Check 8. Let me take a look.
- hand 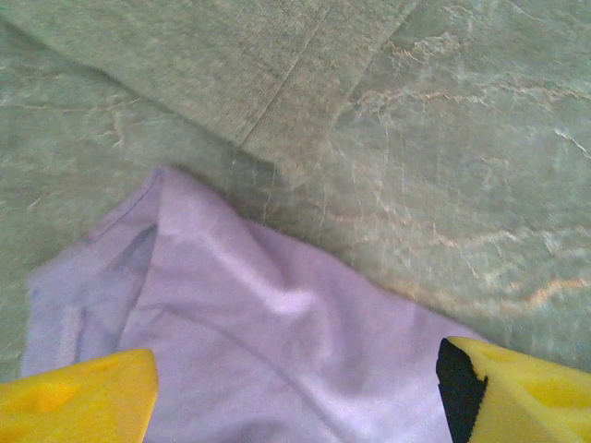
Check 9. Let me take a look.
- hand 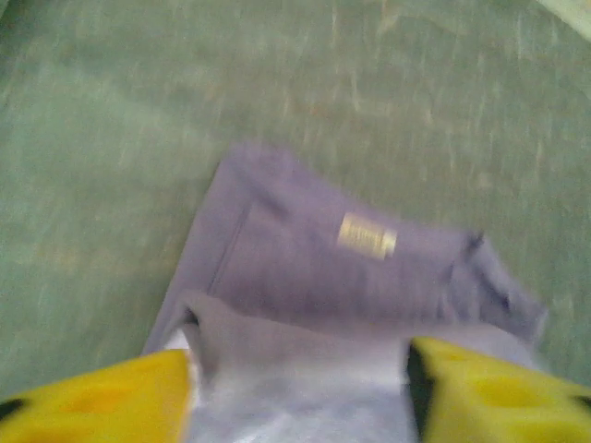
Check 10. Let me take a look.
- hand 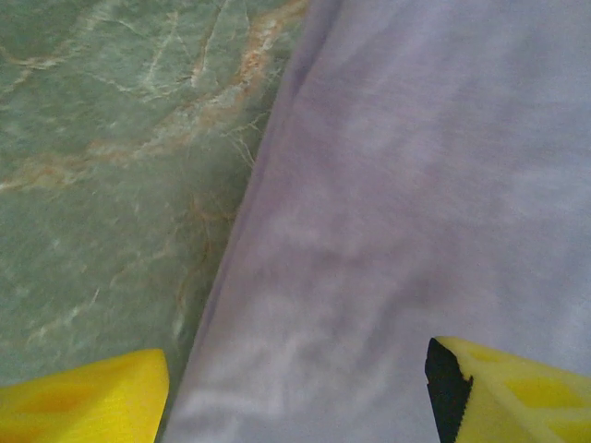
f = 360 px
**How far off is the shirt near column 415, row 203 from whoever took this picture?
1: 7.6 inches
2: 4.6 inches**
2

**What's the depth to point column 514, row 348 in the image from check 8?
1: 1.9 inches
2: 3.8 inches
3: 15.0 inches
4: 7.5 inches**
4

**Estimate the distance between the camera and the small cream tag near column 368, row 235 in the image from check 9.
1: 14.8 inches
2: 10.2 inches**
2

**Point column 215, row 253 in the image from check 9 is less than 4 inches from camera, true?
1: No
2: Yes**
1

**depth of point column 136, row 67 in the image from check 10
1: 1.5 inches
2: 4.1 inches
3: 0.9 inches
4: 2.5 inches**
2

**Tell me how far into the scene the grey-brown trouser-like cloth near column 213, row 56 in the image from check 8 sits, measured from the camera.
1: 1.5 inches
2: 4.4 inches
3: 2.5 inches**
2

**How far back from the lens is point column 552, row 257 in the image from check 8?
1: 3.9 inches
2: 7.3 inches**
2

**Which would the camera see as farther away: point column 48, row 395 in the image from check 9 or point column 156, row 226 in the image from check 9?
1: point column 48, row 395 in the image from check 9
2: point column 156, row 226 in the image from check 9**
2

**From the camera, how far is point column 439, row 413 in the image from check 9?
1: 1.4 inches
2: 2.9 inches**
2

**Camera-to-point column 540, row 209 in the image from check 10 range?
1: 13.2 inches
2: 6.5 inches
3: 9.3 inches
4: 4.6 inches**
4

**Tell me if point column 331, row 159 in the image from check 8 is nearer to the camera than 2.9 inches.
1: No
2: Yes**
1

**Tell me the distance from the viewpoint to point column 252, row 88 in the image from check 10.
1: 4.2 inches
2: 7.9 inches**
1

